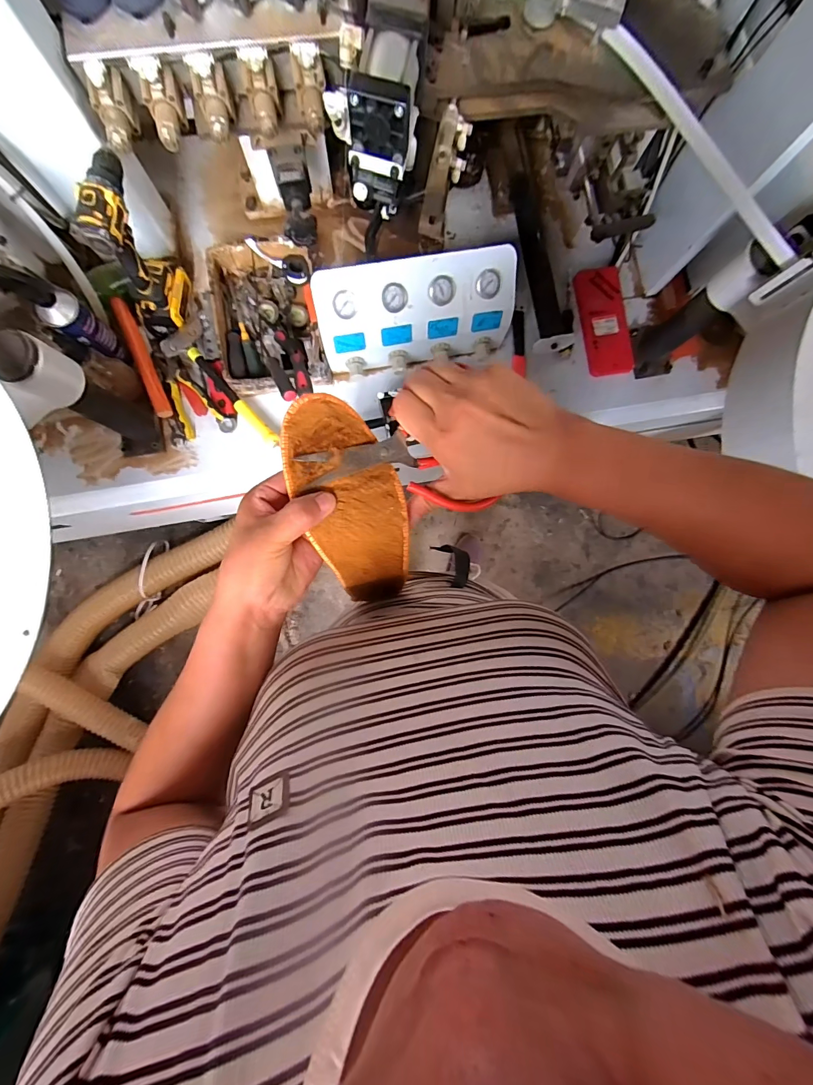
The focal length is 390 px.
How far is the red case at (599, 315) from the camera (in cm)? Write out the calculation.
Endpoints: (593, 269), (613, 376)
True size: about 24.9 cm
Size in the image = sqrt((613 - 593)^2 + (376 - 269)^2) = 109 px
Depth = focal length * true size / size in the image = 390 * 24.9 / 109 = 89.1 cm
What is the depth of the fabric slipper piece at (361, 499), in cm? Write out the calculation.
Endpoints: (306, 395), (389, 596)
True size: about 18.5 cm
Size in the image = sqrt((389 - 306)^2 + (596 - 395)^2) = 217 px
Depth = focal length * true size / size in the image = 390 * 18.5 / 217 = 33.2 cm
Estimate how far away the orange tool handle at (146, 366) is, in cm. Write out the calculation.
Endpoints: (117, 296), (168, 419)
True size: about 27.4 cm
Size in the image = sqrt((168 - 117)^2 + (419 - 296)^2) = 133 px
Depth = focal length * true size / size in the image = 390 * 27.4 / 133 = 80.3 cm
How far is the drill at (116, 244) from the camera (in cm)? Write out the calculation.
Endpoints: (86, 172), (178, 329)
True size: about 33.6 cm
Size in the image = sqrt((178 - 86)^2 + (329 - 172)^2) = 182 px
Depth = focal length * true size / size in the image = 390 * 33.6 / 182 = 72.0 cm
